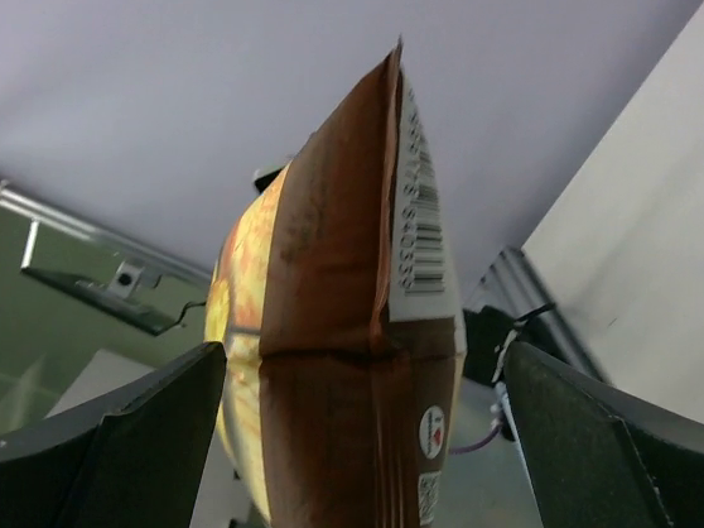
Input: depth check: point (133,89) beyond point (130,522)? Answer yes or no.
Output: yes
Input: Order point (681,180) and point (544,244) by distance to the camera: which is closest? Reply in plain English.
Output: Point (681,180) is nearer.
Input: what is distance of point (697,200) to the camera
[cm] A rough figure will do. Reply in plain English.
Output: Around 51 centimetres.
